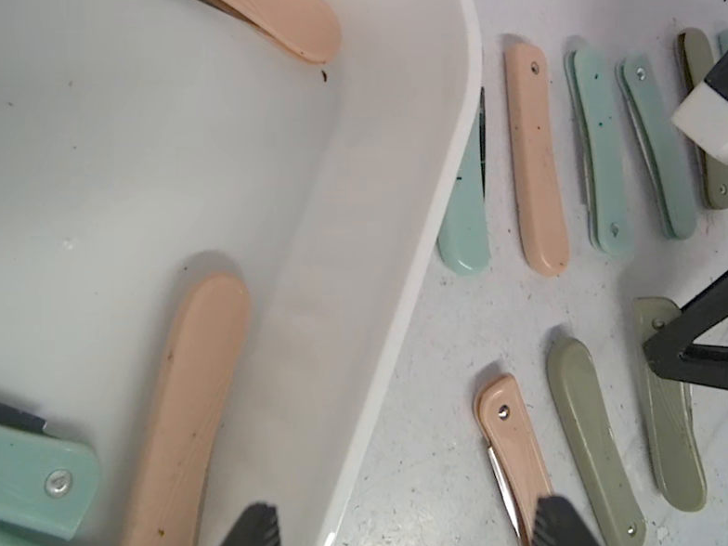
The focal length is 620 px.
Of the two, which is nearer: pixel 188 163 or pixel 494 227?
pixel 188 163

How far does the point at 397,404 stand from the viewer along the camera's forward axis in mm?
253

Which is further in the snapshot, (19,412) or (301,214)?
(301,214)

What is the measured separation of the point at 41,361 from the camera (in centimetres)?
18.6

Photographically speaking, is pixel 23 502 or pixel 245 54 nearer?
pixel 23 502

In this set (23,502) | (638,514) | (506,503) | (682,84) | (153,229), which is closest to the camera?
(23,502)

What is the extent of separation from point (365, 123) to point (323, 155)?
0.063 ft

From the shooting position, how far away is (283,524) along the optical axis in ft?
0.59

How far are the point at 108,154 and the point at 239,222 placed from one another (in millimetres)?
47

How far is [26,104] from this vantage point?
18.0 centimetres

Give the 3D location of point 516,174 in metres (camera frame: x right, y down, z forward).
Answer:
(0.070, -0.043, 0.279)

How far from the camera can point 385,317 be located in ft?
0.59

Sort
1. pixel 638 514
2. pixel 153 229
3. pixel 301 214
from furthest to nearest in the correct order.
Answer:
pixel 638 514
pixel 301 214
pixel 153 229

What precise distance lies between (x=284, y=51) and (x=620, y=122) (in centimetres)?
19.5

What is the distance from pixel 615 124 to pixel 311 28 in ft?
0.56

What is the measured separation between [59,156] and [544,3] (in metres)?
0.23

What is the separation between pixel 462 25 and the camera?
0.601 feet

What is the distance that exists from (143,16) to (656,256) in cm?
28.0

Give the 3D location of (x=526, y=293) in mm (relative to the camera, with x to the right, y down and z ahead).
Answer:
(74, 7, 288)

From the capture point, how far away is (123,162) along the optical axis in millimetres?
195

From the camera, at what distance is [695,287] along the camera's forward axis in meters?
0.35

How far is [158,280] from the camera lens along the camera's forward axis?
20.2cm

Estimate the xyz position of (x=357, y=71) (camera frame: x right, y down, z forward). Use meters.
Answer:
(-0.002, -0.073, 0.230)
